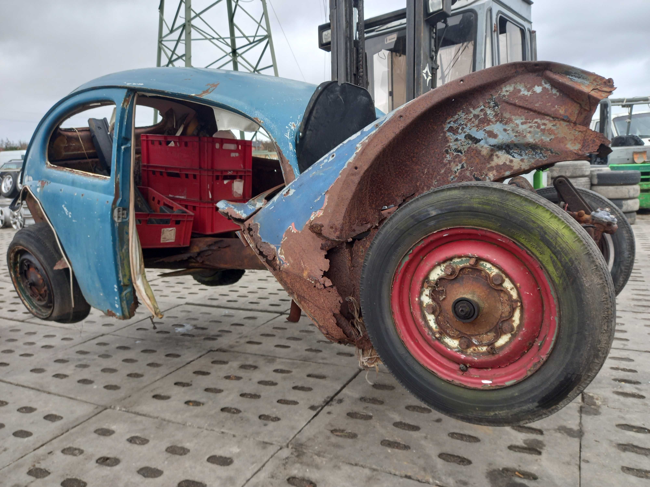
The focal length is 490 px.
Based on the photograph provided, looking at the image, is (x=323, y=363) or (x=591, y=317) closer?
(x=591, y=317)

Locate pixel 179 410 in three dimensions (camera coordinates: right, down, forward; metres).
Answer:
(-0.72, 0.83, 2.43)

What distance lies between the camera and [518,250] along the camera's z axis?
164cm

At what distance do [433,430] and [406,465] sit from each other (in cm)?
33

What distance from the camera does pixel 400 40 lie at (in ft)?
19.6

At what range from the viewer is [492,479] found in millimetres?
1821

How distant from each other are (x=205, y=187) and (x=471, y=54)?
3.70m

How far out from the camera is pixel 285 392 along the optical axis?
103 inches

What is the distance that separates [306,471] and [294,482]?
0.26 ft

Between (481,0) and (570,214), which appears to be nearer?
(570,214)

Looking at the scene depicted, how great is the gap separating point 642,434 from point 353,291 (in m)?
1.38

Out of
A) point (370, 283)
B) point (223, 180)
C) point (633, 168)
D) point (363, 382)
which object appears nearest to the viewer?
point (370, 283)

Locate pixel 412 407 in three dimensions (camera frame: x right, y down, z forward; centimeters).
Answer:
(43, 81, 242)

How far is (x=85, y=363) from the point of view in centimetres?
312

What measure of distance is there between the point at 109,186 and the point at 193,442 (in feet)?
4.89

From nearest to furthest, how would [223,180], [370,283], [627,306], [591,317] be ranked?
1. [591,317]
2. [370,283]
3. [223,180]
4. [627,306]

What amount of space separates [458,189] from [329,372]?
158cm

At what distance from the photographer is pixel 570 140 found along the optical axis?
178 centimetres

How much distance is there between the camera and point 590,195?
2.93 m

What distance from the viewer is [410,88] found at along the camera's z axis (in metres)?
4.48

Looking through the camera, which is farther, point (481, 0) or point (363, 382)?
point (481, 0)

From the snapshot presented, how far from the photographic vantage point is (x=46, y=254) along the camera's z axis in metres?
3.14

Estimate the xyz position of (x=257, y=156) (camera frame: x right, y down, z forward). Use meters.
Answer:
(-0.55, -0.71, 3.99)
